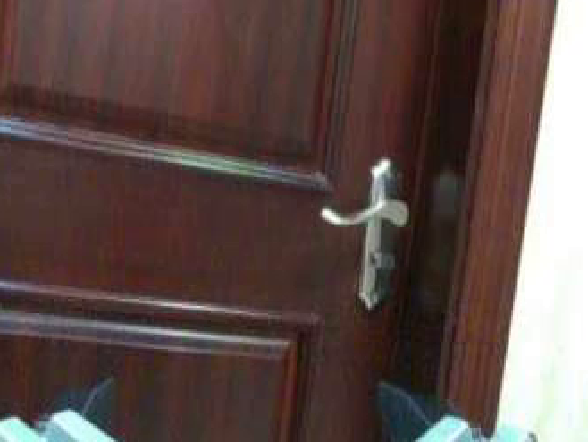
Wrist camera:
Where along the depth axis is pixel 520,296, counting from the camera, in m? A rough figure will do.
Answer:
0.76 m
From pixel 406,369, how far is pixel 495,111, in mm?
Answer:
268 mm
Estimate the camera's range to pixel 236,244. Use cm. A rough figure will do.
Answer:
73 cm
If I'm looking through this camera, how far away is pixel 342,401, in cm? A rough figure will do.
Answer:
81 cm
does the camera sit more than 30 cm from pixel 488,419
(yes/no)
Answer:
Yes
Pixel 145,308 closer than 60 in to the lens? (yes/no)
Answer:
Yes
